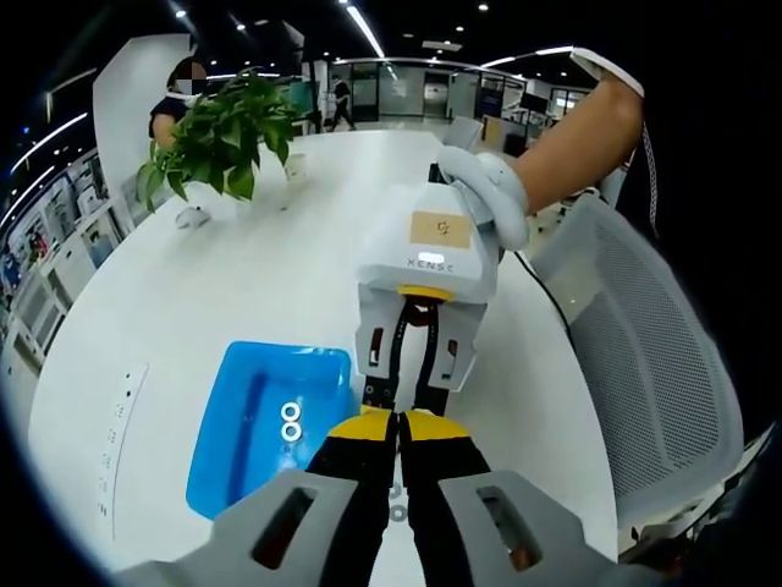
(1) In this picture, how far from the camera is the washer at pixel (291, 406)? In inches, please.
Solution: 8.5 in
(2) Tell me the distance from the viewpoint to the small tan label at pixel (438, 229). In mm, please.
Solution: 107 mm
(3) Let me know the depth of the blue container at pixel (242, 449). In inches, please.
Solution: 6.9 in
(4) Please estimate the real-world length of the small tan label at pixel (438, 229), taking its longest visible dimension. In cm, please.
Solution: 2.6 cm
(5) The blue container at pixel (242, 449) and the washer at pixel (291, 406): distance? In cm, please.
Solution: 6.9 cm
